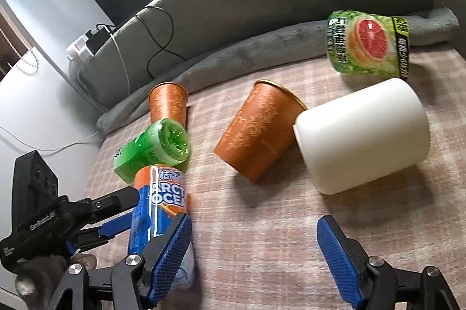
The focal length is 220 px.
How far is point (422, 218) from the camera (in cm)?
12.9
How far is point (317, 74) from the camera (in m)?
0.275
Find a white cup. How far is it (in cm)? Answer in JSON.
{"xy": [372, 132], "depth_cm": 12.6}
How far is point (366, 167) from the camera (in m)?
0.135
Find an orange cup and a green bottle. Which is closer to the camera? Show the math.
Orange cup: pixel (260, 132), depth: about 18.6 cm
Green bottle: pixel (164, 144), depth: about 25.2 cm
Depths: 18.6 < 25.2
Closer: orange cup
